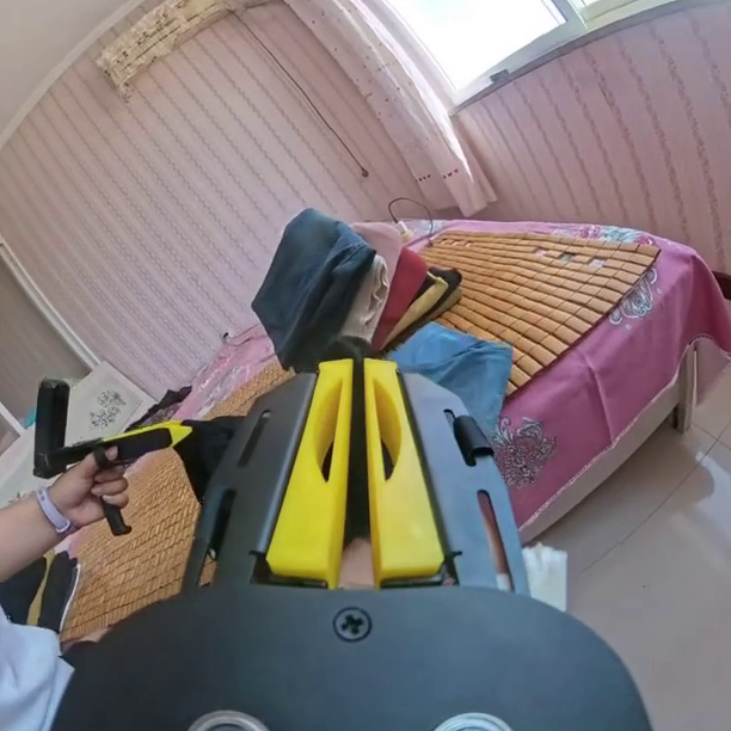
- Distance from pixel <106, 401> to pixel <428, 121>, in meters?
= 2.612
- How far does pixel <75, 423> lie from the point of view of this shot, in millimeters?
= 1555
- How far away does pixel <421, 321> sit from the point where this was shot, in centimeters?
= 70.1
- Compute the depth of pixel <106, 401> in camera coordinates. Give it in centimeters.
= 187.1
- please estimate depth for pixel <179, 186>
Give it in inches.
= 71.0
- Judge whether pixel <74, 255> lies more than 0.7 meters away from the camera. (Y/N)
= Y
